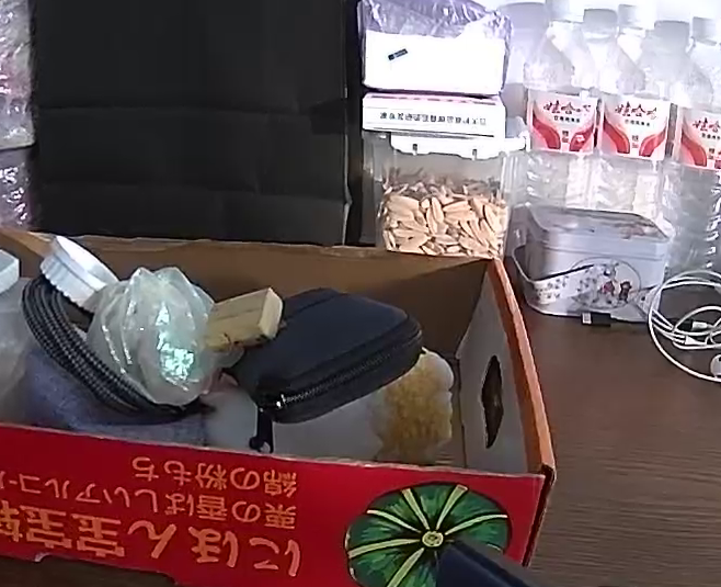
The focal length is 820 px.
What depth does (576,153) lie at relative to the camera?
0.64m

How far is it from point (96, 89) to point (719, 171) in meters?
0.51

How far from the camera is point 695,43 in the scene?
0.62 m

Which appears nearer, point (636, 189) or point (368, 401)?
point (368, 401)

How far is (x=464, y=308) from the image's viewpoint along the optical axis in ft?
1.61

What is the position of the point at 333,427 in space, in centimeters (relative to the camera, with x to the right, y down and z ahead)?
(-1.1, 5.6, 34.4)

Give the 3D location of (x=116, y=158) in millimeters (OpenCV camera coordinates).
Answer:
(-192, -110, 627)

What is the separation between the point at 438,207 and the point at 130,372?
32.0cm

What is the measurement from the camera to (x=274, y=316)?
13.60 inches

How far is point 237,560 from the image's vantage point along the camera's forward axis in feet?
0.96

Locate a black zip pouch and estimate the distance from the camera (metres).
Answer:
[324, 356], 0.307 metres

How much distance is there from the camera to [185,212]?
63.3 cm

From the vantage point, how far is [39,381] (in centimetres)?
34.7

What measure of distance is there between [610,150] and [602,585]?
406 millimetres

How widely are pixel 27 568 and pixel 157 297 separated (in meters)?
0.13

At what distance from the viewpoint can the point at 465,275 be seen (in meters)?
0.48

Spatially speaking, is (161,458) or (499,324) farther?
(499,324)

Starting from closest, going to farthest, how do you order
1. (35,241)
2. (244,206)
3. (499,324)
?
(499,324) → (35,241) → (244,206)
